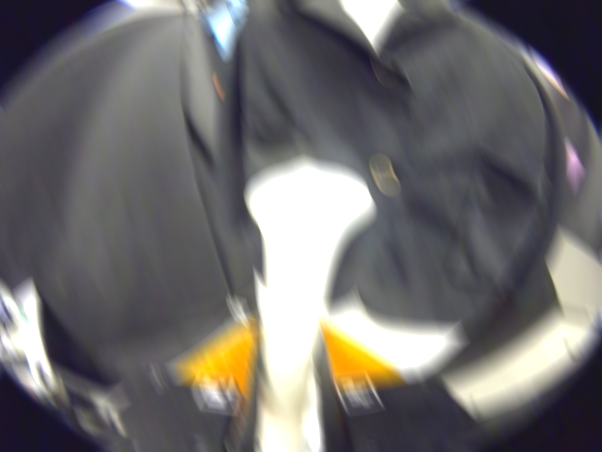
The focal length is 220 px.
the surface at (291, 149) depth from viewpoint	8.7 in.
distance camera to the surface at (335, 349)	4.0 in.
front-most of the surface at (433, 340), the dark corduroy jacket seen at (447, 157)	The dark corduroy jacket seen at (447, 157).
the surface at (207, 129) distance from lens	26.6 in.
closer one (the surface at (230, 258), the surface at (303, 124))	The surface at (303, 124).
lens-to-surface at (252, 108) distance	8.8 in.
